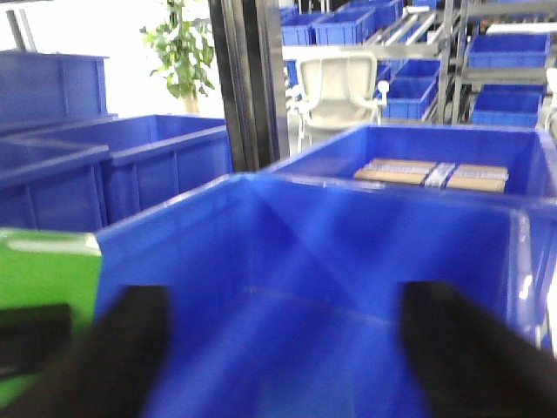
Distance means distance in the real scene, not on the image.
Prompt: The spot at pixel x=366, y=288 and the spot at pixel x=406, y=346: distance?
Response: Straight line: 40.9 cm.

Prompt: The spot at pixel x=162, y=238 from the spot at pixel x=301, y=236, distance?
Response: 17.5 cm or so.

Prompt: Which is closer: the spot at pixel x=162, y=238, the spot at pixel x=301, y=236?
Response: The spot at pixel x=162, y=238 is nearer.

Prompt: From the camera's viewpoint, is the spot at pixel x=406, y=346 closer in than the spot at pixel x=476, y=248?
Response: Yep

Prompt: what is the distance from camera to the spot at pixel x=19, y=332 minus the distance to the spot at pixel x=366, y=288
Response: Approximately -32.7 cm.

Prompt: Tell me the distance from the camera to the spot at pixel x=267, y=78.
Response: Estimated at 78.8 cm.

